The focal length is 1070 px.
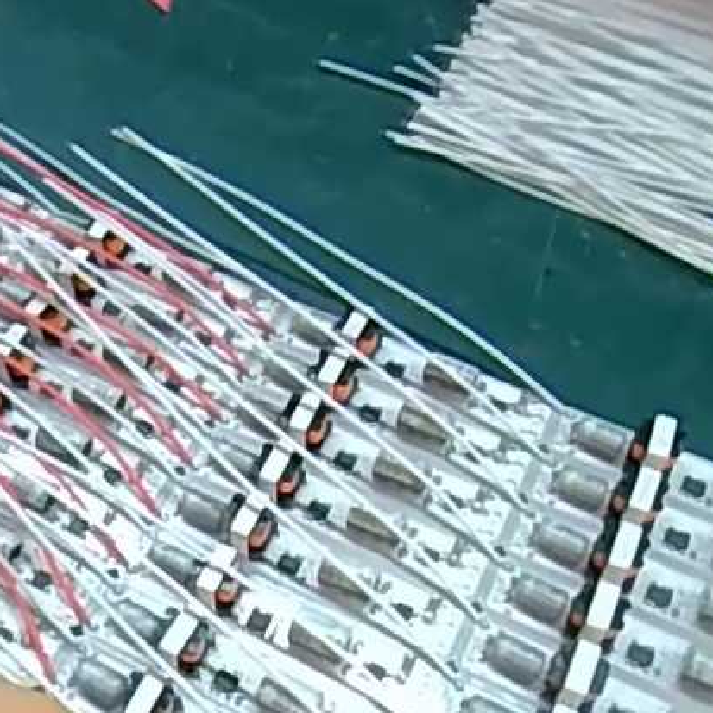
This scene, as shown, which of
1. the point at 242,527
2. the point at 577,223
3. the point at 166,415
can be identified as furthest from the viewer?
the point at 577,223

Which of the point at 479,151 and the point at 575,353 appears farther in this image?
the point at 479,151

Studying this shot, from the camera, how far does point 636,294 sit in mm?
299

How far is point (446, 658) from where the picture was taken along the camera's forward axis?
23.7cm

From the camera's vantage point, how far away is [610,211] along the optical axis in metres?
0.314

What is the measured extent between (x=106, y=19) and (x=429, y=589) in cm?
22.4

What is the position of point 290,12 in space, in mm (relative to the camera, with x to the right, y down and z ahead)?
(-23, -116, 356)

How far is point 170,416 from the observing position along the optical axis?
26.4cm

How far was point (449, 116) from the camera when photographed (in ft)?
1.091

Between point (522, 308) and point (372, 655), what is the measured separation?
0.105 m

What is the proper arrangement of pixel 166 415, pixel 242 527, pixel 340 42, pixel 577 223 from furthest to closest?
pixel 340 42 > pixel 577 223 > pixel 166 415 > pixel 242 527

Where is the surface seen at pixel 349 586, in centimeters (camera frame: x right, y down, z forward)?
(-0.2, 5.1, 23.9)

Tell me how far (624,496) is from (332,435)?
69 mm

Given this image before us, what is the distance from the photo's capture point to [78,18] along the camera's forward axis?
1.161 ft

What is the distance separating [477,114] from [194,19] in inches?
4.05

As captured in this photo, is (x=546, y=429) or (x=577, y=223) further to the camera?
(x=577, y=223)

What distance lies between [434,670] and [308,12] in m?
0.222

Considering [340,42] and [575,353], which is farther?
[340,42]

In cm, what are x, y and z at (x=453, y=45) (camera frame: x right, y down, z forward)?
(2.9, -9.8, 33.9)

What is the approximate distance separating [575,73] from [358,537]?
168mm

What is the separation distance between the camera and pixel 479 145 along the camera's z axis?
0.325 meters

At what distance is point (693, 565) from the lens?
25.3 centimetres

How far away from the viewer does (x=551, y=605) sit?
24.1 centimetres
